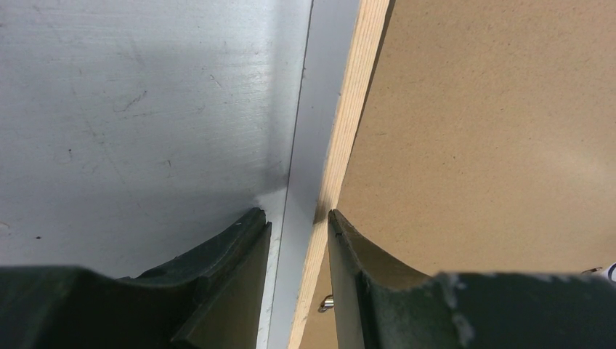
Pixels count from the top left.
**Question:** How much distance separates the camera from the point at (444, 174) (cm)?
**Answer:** around 20.1 cm

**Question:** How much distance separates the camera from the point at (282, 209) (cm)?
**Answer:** around 16.2 cm

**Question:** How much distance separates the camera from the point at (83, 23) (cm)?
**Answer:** around 7.0 cm

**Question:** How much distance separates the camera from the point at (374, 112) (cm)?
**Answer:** around 14.9 cm

